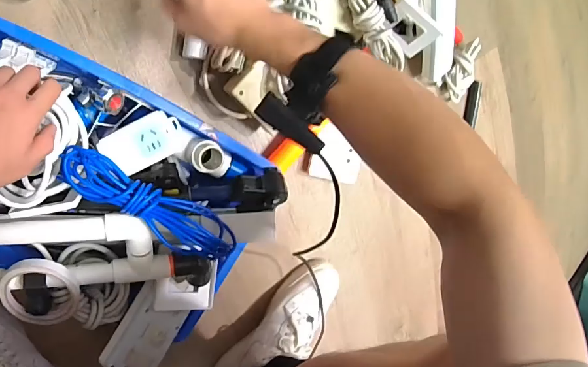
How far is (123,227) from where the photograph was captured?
0.390 metres

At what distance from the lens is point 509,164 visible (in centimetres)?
92.7

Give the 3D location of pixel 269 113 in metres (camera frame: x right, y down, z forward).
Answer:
(-0.020, -0.061, 0.353)

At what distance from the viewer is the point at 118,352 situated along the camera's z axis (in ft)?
1.426

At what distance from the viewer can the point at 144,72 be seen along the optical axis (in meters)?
0.501

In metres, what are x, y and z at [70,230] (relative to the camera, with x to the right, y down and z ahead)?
(-0.247, 0.054, 0.397)

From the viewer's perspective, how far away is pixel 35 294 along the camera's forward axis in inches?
15.31

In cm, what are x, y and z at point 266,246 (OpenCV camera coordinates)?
(-4.3, 10.4, 65.9)

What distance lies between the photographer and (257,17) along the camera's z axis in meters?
0.346

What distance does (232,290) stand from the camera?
2.154ft

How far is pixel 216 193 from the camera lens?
49.9cm

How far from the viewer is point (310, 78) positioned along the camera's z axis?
1.074 feet
